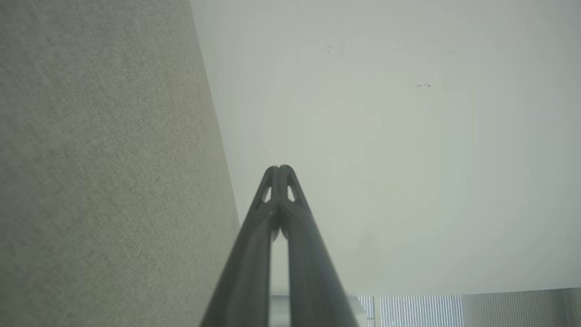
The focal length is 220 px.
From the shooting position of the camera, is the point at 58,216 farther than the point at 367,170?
No

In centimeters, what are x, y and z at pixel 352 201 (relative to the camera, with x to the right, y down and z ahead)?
(23.3, 17.2, 82.8)

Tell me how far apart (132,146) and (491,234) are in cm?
123.1

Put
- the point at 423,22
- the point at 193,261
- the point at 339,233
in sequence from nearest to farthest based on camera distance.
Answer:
the point at 193,261
the point at 423,22
the point at 339,233

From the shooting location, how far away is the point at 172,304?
24.5 cm

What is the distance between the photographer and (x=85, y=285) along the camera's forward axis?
0.14 meters

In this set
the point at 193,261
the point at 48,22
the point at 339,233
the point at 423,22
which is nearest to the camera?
the point at 48,22

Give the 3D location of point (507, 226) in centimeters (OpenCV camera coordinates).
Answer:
(87.7, 28.6, 85.2)

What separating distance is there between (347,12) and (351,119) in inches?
10.67

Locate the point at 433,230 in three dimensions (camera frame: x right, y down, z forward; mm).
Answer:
(570, 295, 865)

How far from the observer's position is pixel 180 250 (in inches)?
10.45

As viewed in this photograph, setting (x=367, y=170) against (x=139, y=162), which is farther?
(x=367, y=170)

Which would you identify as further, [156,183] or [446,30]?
[446,30]

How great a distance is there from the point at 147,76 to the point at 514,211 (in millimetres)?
1207

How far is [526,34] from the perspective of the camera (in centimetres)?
51.7

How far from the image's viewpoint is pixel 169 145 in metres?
0.25

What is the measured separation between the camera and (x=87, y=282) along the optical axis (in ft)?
0.48

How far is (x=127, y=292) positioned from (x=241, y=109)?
50.5cm

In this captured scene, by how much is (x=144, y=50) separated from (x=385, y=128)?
0.63 metres

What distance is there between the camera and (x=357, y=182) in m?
0.78

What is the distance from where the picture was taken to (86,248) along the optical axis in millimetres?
146

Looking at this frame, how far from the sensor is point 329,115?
64.1cm

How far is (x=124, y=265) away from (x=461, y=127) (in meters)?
0.84
